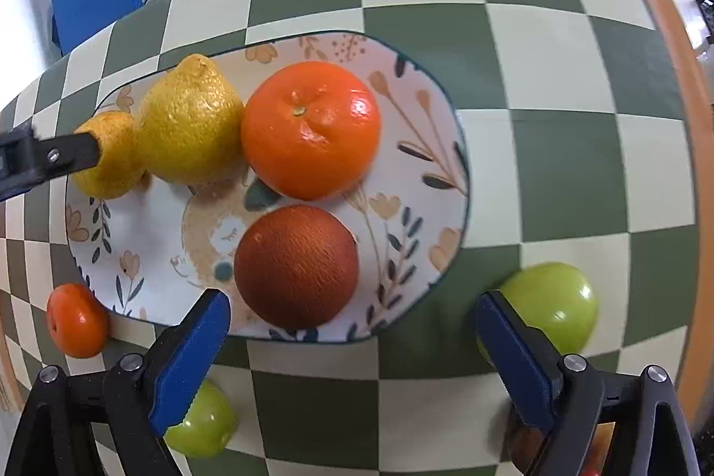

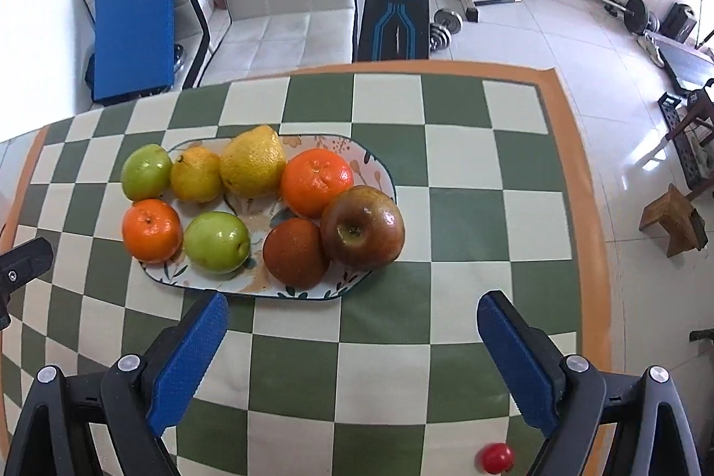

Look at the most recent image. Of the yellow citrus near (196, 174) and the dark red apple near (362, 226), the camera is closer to the dark red apple.
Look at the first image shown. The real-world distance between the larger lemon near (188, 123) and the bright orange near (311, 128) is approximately 5.8 cm.
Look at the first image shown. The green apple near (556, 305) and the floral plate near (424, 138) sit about 9.8 cm from each other.
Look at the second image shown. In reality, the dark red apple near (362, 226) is 5.9 cm wide.
